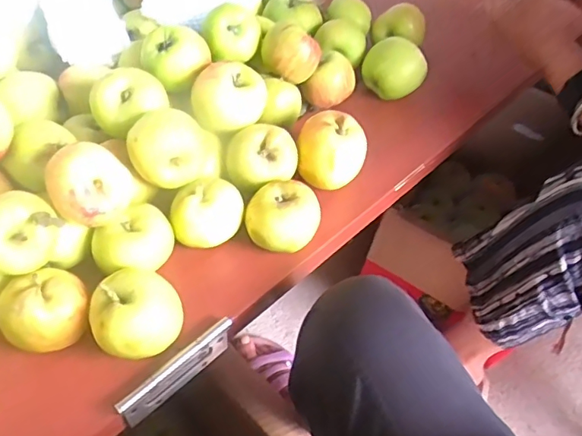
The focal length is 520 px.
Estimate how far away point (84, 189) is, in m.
0.369
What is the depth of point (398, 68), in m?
0.583
